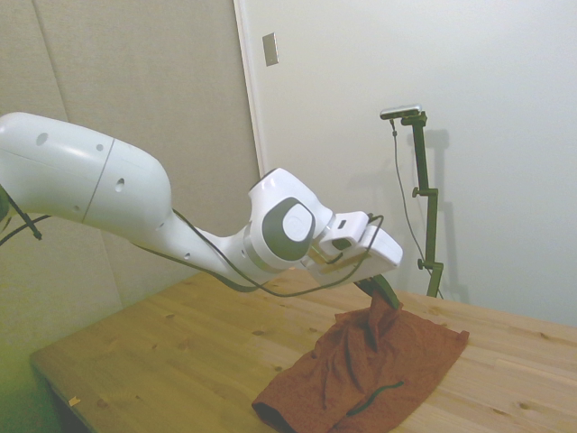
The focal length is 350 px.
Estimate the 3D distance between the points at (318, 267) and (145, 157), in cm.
37.8
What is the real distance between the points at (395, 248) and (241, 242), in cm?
24.8
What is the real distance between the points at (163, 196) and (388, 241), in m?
0.349
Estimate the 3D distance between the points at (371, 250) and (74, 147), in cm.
42.4
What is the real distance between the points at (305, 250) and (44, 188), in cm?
32.8
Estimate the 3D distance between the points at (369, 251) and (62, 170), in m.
0.433
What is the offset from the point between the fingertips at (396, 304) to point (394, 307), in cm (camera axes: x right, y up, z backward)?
-0.7, -0.2, 1.1
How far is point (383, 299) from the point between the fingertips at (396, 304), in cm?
3.1
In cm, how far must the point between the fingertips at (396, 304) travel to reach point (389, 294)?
3.4
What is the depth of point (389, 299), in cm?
65.0
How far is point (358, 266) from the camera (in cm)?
61.5
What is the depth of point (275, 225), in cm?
50.6
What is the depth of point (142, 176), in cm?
40.8
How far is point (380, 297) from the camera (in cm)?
65.7
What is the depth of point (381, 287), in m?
0.640
